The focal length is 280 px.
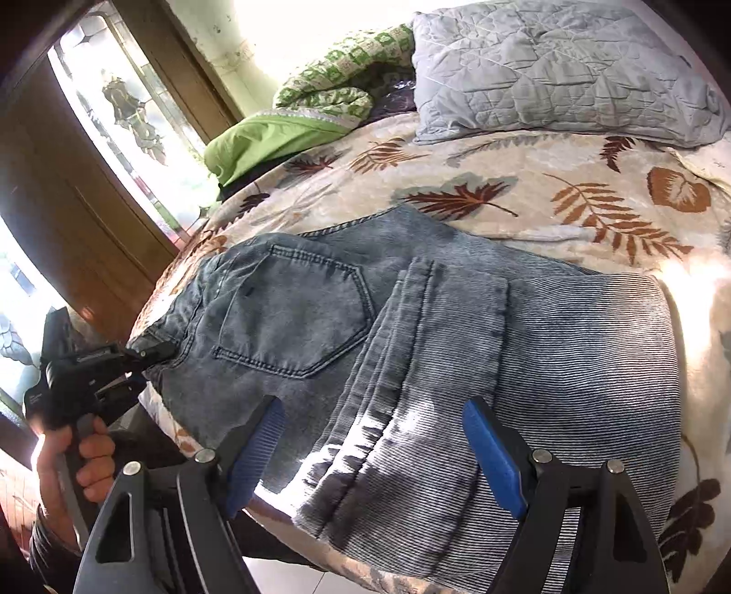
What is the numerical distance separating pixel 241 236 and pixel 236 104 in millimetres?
944

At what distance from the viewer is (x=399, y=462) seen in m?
0.122

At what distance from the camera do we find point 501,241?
0.208 meters

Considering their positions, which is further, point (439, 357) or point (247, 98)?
point (247, 98)

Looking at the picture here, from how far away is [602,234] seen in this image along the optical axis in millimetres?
165

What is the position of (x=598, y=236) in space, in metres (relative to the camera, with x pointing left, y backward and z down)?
(-0.186, -0.166, -0.070)

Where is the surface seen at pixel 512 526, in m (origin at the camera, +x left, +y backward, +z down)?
(-0.060, -0.084, 0.086)

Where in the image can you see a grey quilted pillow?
(558, 69)

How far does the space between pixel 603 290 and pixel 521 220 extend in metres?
0.120

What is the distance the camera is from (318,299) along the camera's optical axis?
0.211m

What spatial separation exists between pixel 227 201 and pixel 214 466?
1.988 feet

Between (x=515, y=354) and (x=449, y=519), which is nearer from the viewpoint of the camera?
(x=449, y=519)

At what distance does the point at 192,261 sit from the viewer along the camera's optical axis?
46.3 cm

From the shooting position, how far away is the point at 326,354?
0.183 m

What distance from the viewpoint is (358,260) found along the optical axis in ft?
0.737

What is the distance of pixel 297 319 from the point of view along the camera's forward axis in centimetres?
20.5

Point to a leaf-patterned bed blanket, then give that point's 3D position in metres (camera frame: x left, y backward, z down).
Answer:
(526, 183), at (-0.172, -0.249, -0.154)

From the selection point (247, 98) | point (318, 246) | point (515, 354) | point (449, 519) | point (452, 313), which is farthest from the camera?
point (247, 98)

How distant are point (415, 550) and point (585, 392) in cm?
10.8
